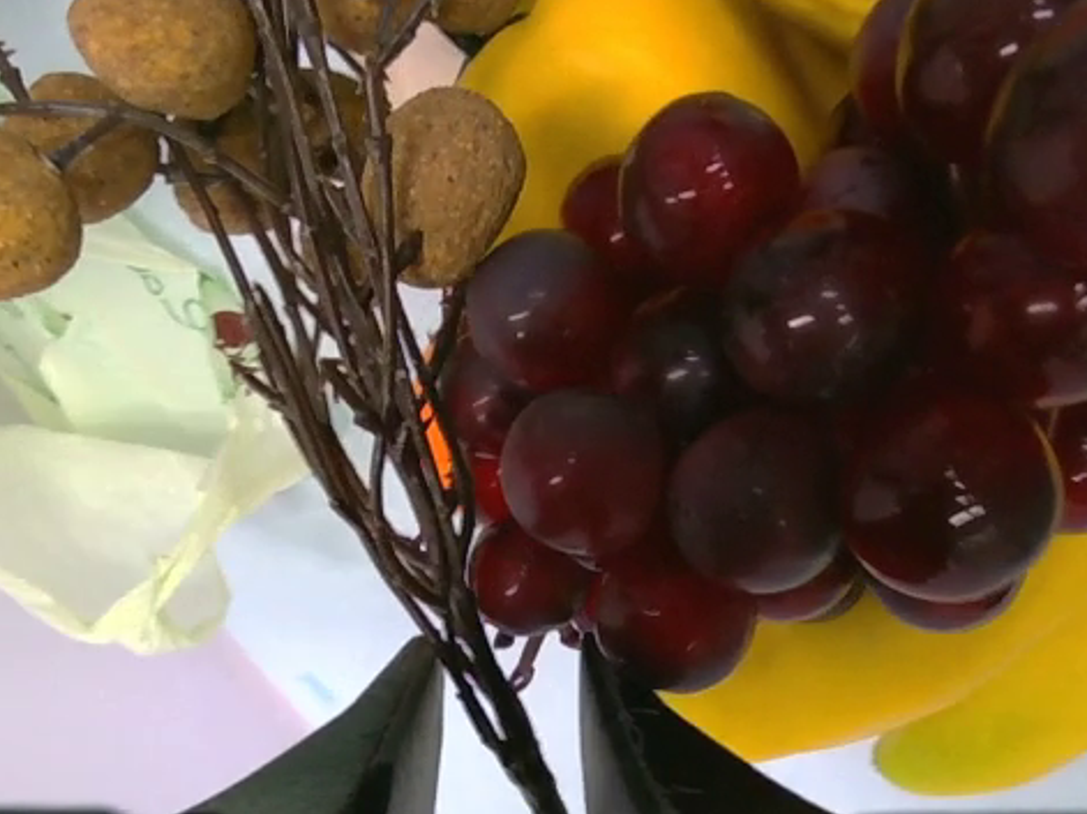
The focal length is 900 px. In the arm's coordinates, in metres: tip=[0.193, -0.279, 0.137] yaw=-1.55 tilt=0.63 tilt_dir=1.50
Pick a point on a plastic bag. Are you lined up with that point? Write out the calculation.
Plastic bag: at (63, 448)
Spot straight below the gripper: (505, 639)
Offset right in the image ≈ -0.348 m
Offset up in the image ≈ -0.197 m, ignoring height (the point only appears above the landing spot because of the viewpoint)
Image right, in the arm's axes = (cos(yaw), sin(yaw)) = (cos(-1.55), sin(-1.55)) = (0.021, -1.000)
Image up, in the arm's axes = (-sin(yaw), cos(yaw)) = (1.000, 0.021)
Move = offset right * image right + offset up * image up = -0.348 * (0.021, -1.000) + (-0.197) * (1.000, 0.021) = (-0.204, 0.344) m
Target = tip + move = (0.193, -0.279) + (-0.204, 0.344) = (-0.011, 0.065) m
Distance to move = sqrt((-0.204)^2 + 0.344^2) = 0.400 m
Lined up (within 0.02 m)? 0.400 >= 0.02, so no
